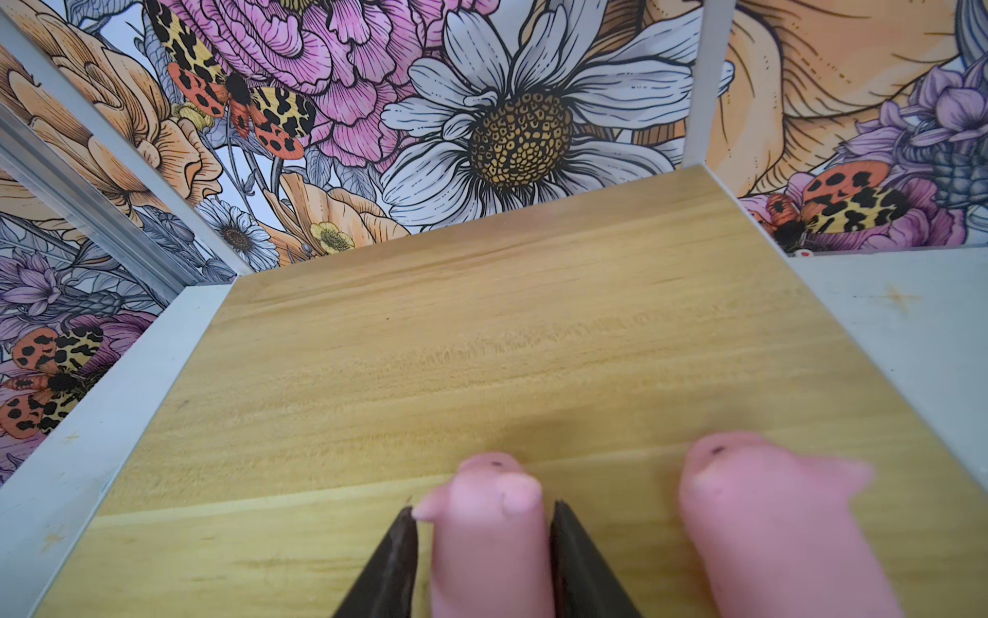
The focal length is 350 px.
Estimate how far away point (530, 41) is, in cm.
27.1
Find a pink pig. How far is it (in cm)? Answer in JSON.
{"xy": [492, 571], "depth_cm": 8.1}
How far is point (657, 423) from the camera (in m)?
0.110
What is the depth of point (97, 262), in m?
0.527
